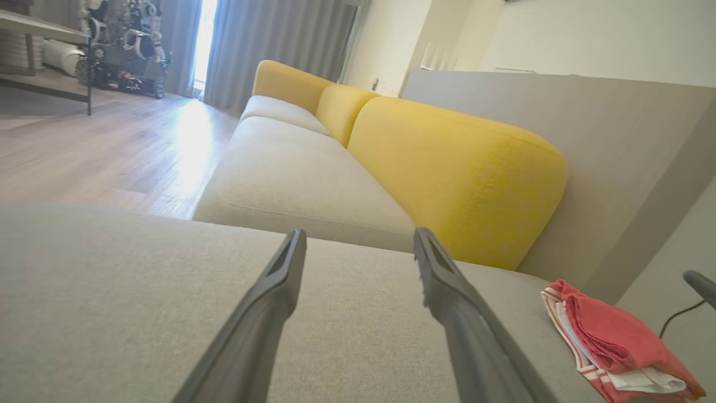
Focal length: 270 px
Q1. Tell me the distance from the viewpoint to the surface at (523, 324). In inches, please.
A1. 16.1 inches

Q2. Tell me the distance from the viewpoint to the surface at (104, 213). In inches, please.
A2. 14.0 inches

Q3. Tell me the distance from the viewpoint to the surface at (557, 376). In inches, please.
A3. 12.9 inches

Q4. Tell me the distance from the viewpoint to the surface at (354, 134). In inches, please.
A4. 61.5 inches

